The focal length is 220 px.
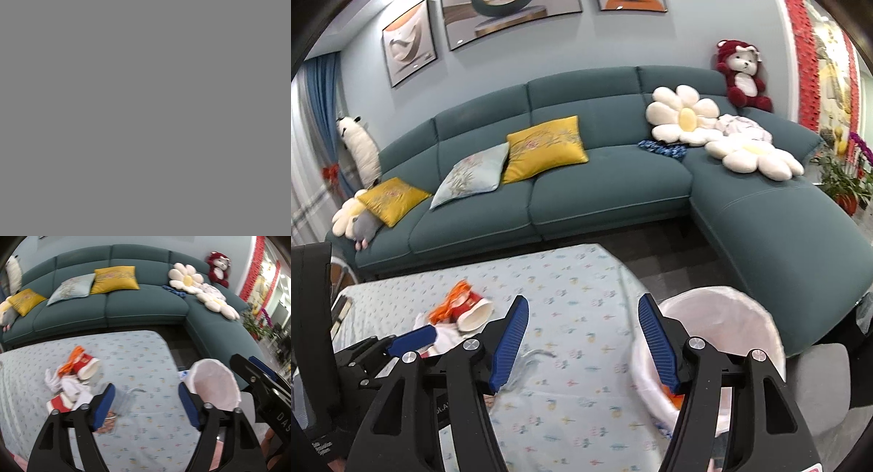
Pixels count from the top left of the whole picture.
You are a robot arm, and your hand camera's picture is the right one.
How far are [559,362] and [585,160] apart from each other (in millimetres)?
883

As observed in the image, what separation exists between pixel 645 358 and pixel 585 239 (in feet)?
3.187

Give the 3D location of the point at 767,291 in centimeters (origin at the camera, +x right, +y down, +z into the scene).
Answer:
(47.7, 12.2, 43.2)

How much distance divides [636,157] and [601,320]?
834mm

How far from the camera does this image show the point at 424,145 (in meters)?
1.233

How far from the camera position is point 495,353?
0.075 m

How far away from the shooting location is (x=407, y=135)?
1176 millimetres

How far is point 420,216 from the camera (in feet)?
3.432

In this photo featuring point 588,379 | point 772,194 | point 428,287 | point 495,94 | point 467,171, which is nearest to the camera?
point 588,379

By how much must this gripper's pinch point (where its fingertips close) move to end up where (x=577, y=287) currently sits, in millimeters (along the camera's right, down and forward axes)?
(-13, 50, 322)

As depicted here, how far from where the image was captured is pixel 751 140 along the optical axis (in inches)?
33.47

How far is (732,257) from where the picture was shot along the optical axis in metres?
0.589

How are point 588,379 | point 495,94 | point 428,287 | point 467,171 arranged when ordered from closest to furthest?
point 588,379 < point 428,287 < point 467,171 < point 495,94

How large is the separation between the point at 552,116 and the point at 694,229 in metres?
1.057

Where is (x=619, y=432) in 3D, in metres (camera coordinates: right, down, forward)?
(0.050, 0.262, 0.230)

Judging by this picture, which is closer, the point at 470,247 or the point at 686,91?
the point at 470,247

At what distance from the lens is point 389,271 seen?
3.309 feet

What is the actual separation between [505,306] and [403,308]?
35.5cm

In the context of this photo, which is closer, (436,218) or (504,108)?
(436,218)

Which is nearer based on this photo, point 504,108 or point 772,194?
point 772,194

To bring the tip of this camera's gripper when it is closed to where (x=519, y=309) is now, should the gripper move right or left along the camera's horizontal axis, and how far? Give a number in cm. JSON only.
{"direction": "left", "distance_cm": 3.3}

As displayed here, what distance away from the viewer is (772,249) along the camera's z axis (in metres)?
0.459

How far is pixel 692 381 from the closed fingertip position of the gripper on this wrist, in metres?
0.079

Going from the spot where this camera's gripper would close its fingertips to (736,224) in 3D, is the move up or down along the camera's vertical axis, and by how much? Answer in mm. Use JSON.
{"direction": "up", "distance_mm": 97}

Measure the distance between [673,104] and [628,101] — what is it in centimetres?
27.9

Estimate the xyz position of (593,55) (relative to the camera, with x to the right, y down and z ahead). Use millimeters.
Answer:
(68, -1257, 1110)

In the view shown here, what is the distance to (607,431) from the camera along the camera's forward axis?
0.770ft
